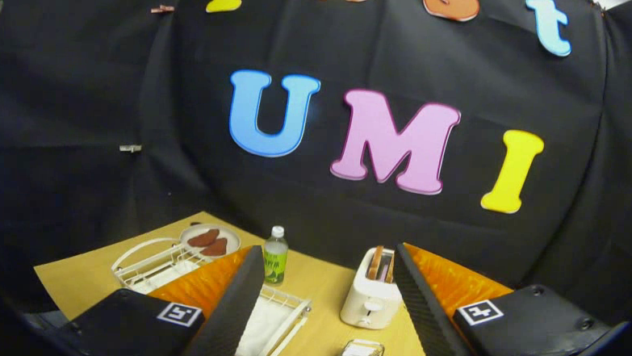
Prompt: Find out if the bottle @ column 275, row 256 is farther than 17 inches from the camera
True or false?
Response: true

Prompt: Not the pixel distance, the real one: how far is the pale wood-grain table @ column 328, row 296 from the bottle @ column 275, row 256?
Response: Approximately 8 inches.

Prompt: Distance of the pale wood-grain table @ column 328, row 296 from the lens?
Response: Its depth is about 25 inches.

Prompt: From the viewpoint of this shot, is the spot at column 244, row 222 under 60 inches away? True or false?
Response: true

Prompt: Let me know the depth of the toaster @ column 371, row 302.
Response: 19 inches, roughly.

Prompt: How do the spot at column 441, row 241 and the spot at column 493, row 132 compare, which is closer to the camera?
Response: the spot at column 493, row 132

Prompt: Is the spot at column 400, row 169 farther from the camera than the spot at column 182, row 159? True or false?
Response: false

Prompt: Report the depth value at the spot at column 269, row 165.
Response: That's 34 inches.

